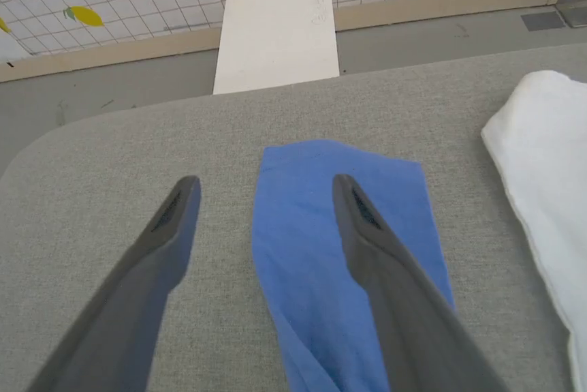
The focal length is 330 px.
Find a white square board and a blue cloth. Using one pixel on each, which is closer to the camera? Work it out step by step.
White square board: at (277, 50), depth ~ 61.6 cm
Blue cloth: at (316, 298), depth ~ 18.9 cm
Comparison: 18.9 < 61.6
Closer: blue cloth
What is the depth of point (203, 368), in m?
0.185
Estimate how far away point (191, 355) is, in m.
0.191
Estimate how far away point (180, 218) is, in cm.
9.2
